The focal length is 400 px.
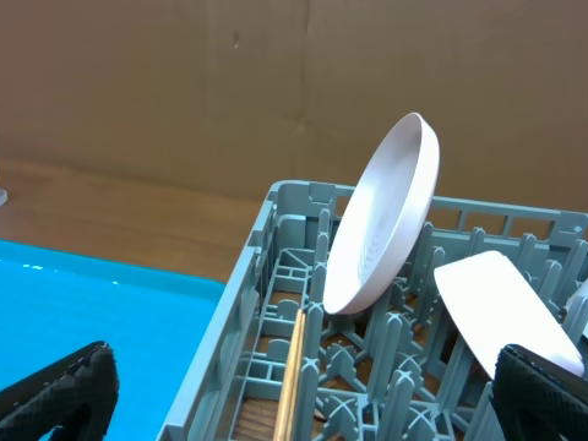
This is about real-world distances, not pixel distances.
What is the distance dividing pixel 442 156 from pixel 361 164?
0.385 ft

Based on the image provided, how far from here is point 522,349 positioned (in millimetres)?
87

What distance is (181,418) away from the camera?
0.174 metres

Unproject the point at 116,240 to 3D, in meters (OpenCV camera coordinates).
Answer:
(-0.226, 0.026, 0.513)

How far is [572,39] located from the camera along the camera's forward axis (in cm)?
48.1

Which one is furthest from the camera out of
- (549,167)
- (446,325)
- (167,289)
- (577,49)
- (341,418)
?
(549,167)

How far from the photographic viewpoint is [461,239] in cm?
45.4

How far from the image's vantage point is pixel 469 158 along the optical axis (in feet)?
1.849

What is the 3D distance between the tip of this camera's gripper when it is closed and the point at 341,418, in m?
0.202

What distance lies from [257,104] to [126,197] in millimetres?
254

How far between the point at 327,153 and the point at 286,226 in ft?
0.623

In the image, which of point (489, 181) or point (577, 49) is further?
point (489, 181)

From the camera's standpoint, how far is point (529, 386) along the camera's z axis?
0.260ft

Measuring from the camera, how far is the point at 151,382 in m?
0.312

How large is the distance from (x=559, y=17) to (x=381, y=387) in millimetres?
493

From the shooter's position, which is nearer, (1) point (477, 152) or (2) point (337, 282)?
(2) point (337, 282)

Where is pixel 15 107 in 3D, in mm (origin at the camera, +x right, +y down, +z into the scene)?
(-490, -199, 704)

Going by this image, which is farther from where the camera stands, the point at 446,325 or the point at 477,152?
the point at 477,152

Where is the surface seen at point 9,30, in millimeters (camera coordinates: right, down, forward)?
(-459, -307, 645)

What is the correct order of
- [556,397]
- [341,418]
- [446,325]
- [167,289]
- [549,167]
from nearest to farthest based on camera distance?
[556,397] → [341,418] → [446,325] → [167,289] → [549,167]

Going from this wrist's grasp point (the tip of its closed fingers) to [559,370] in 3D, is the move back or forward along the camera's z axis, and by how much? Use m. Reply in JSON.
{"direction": "back", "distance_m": 0.019}

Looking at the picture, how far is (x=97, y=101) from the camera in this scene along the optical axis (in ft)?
2.170

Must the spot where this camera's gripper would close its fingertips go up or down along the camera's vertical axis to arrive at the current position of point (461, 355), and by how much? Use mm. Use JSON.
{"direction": "down", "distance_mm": 56}

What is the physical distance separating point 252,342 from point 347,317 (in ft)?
0.304

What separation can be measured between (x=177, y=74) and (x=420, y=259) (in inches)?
17.77

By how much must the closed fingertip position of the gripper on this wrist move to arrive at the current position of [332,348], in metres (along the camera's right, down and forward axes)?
(0.030, 0.070, 0.229)

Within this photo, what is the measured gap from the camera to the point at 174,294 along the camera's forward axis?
0.417 m
